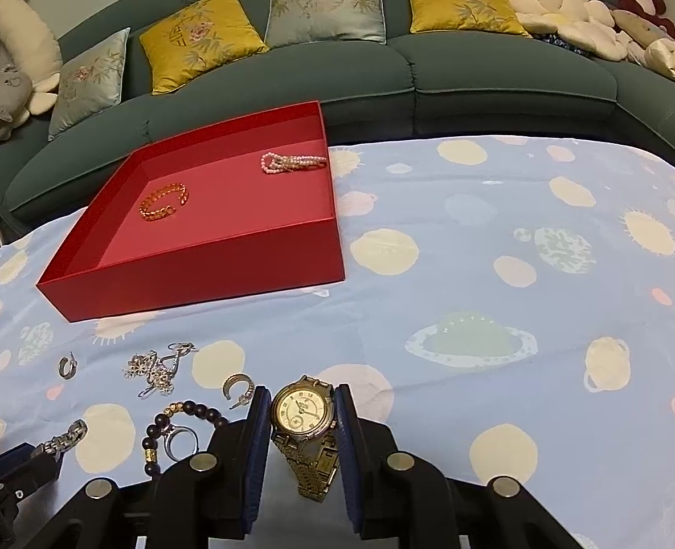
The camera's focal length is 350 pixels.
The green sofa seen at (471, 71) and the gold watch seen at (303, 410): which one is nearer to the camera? The gold watch.
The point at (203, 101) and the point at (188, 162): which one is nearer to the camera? The point at (188, 162).
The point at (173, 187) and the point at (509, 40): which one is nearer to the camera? The point at (173, 187).
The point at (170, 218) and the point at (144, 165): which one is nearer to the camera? The point at (170, 218).
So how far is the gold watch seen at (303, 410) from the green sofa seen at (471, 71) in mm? Roughly 918 mm.
